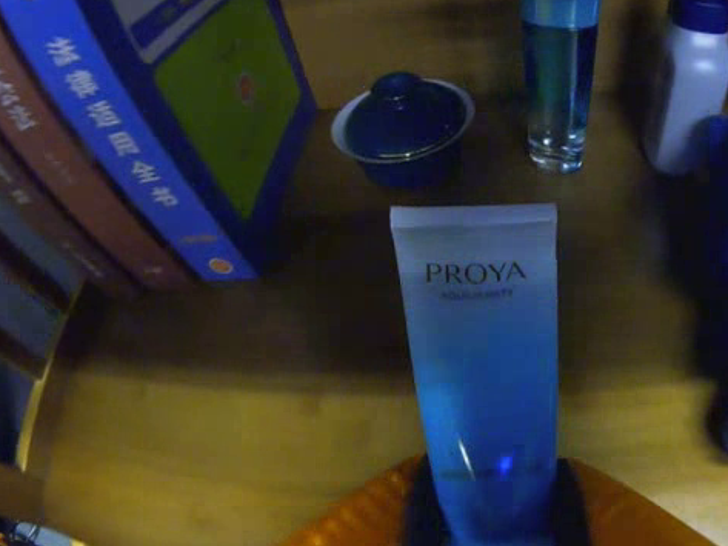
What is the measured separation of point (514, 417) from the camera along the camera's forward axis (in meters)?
0.104

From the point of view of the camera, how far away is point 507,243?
0.305 ft

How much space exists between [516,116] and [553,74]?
0.102 meters

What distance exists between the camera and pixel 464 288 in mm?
97

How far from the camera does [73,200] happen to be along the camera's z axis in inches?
9.09

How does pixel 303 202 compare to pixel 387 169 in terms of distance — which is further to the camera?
pixel 303 202

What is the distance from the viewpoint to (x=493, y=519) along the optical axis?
0.111 meters

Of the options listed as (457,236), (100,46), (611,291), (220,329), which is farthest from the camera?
(220,329)

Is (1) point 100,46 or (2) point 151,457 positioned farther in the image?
(2) point 151,457

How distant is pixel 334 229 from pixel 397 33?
15.9 centimetres

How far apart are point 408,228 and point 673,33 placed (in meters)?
0.185

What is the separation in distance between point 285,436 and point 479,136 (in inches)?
8.82

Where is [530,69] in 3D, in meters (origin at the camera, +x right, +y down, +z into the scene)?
(0.072, -0.109, 0.207)

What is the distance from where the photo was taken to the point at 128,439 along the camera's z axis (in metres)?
0.235

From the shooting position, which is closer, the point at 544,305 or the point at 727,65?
the point at 544,305

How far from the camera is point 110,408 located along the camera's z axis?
0.250 m

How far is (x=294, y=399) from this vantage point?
0.223m

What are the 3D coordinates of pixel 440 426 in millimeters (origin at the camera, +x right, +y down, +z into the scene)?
(16, 40, 109)

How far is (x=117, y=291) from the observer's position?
29.5cm

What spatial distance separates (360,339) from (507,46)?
9.12 inches

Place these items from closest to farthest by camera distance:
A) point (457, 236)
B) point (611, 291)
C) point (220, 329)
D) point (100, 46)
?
point (457, 236)
point (100, 46)
point (611, 291)
point (220, 329)

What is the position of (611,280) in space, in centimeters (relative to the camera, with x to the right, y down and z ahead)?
(11.2, 0.4, 21.0)

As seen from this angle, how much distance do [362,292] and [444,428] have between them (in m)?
0.143
